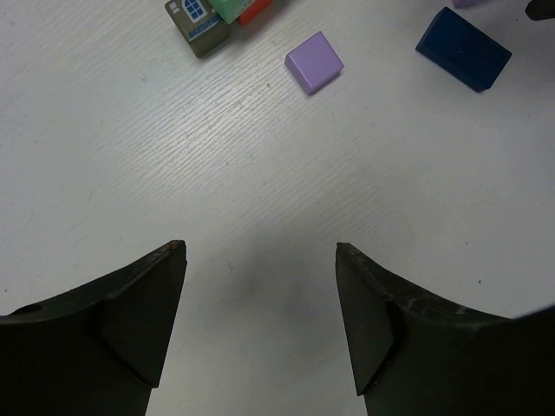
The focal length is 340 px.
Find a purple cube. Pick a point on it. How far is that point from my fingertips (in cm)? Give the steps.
Where the fingertips would meet: at (258, 249), depth ≈ 14.9 cm
Purple cube: at (314, 61), depth ≈ 23.5 cm
Forward = object depth - fingertip depth = 23.5 - 14.9 = 8.6 cm
Right of the fingertips ≈ 3.5 cm
Down from the fingertips ≈ -12.0 cm
Total distance = √(forward² + right² + down²) = √(8.6² + 3.5² + (-12.0)²) = 15.2 cm
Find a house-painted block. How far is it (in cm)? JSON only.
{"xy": [198, 21], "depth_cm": 21.4}
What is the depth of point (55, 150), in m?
0.25
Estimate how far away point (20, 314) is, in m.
0.07
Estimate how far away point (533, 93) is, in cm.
25.8
